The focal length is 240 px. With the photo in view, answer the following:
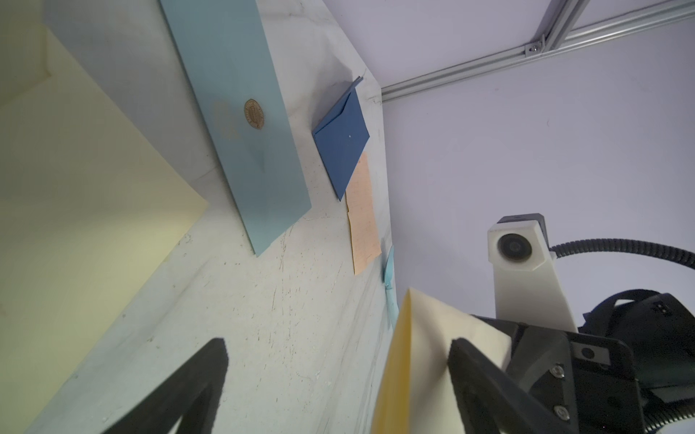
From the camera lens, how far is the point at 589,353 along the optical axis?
0.16m

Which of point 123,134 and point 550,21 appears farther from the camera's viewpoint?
point 550,21

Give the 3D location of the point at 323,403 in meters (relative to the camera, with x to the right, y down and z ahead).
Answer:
(-0.023, 0.226, 0.310)

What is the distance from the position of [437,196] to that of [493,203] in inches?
5.38

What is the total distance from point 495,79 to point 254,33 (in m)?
0.63

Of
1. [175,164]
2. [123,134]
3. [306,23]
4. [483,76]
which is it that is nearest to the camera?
[123,134]

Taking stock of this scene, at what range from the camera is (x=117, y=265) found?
0.13 m

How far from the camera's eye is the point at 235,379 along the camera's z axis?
0.644 feet

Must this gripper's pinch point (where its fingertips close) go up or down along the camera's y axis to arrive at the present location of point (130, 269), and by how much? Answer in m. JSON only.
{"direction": "up", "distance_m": 0.021}

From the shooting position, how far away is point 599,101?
0.54 m

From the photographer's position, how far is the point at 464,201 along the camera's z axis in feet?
2.16

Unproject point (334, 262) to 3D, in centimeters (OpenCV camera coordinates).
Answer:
(-1.1, 6.8, 36.5)

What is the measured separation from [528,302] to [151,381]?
25.7cm

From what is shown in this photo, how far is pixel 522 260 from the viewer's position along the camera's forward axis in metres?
0.18

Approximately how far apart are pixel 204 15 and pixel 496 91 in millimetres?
679

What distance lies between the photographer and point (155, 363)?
14.6cm

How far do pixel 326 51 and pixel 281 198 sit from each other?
258 mm

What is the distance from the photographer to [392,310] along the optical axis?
0.60 meters

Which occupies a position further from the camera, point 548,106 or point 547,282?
point 548,106

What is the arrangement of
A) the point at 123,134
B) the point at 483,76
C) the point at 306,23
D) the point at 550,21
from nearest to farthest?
the point at 123,134 → the point at 306,23 → the point at 550,21 → the point at 483,76

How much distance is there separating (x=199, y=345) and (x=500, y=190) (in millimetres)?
694

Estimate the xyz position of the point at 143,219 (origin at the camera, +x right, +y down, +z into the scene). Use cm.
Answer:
(-11.8, 0.3, 14.5)

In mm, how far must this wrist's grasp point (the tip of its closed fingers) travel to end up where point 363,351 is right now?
391

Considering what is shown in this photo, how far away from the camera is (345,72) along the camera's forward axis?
44.9 centimetres

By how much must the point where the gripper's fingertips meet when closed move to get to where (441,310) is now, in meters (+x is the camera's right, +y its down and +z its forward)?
(0.043, -0.011, 0.010)

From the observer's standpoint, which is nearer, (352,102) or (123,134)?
(123,134)

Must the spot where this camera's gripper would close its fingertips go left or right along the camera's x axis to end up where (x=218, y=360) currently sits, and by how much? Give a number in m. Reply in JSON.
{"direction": "left", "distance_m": 0.045}
